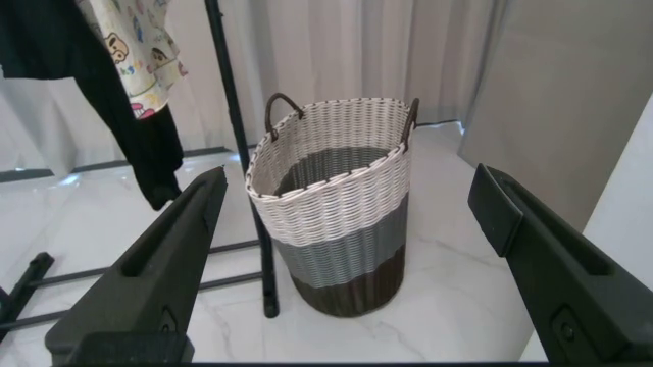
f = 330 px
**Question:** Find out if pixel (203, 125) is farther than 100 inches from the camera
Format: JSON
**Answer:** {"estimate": false}

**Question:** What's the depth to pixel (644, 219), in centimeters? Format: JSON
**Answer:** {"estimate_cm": 29.5}

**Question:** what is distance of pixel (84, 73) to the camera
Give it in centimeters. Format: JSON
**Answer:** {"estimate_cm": 54.0}

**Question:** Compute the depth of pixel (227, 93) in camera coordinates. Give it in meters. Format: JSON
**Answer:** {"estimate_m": 0.722}

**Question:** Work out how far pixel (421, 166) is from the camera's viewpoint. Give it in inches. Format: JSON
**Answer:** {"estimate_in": 56.4}

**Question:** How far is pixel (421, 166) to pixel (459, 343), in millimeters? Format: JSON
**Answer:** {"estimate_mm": 797}

